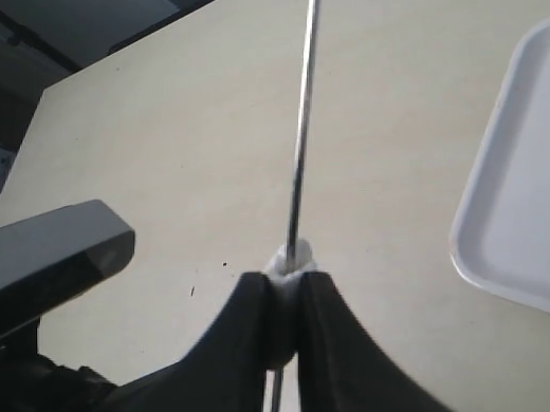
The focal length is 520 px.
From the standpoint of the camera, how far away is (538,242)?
1.009 ft

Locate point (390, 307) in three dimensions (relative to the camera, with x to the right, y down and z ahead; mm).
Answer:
(78, 69, 357)

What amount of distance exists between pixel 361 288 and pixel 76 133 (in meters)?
0.635

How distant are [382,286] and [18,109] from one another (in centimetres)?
202.0

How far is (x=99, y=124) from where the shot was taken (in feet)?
2.647

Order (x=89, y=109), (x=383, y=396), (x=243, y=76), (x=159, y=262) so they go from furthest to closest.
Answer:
(x=89, y=109) → (x=243, y=76) → (x=159, y=262) → (x=383, y=396)

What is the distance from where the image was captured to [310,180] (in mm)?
456

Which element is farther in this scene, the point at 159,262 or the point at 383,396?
the point at 159,262

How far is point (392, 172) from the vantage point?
1.311 feet

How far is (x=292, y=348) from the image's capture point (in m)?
0.113

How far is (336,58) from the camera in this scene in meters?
0.498

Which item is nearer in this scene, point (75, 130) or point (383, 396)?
point (383, 396)

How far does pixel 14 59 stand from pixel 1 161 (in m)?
0.364

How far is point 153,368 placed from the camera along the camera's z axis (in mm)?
492

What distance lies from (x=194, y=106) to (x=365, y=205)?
316 mm

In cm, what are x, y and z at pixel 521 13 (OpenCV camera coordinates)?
(18.4, -14.4, 37.9)

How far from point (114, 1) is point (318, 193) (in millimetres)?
1123

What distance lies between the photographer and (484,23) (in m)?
0.397

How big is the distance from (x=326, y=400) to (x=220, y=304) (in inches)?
15.72

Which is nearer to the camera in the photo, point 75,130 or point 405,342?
point 405,342

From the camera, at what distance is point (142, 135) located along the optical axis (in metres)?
0.699

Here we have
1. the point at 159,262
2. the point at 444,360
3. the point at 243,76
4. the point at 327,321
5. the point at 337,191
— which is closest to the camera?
the point at 327,321

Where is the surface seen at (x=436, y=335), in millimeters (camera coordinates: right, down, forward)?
(100, 80, 329)
